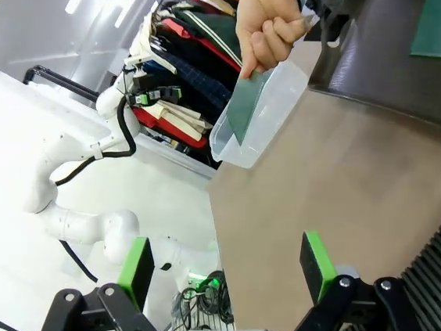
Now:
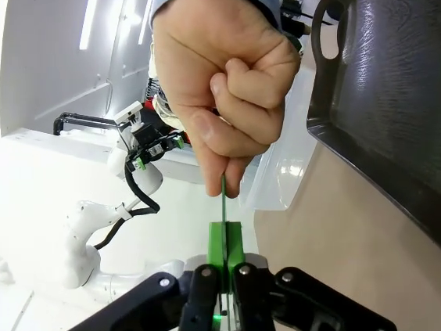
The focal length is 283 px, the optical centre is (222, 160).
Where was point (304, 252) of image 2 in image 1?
[264, 194]
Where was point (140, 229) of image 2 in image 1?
[80, 195]
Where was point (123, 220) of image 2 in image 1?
[94, 159]
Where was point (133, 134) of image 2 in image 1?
[135, 79]
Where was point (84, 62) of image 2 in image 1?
[66, 27]
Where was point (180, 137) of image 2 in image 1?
[178, 89]
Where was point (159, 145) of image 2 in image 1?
[158, 91]
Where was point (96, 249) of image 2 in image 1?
[56, 185]
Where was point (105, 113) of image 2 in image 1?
hidden
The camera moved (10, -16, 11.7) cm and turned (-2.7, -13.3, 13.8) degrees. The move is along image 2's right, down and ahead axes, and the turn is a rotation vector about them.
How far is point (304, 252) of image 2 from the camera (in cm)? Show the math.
Match in image 1: (264, 194)
Lens distortion: too large to triangulate
Depth ≈ 47.6 cm
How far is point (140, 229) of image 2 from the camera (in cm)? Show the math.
Match in image 1: (80, 195)
Lens distortion: too large to triangulate
Depth ≈ 202.8 cm
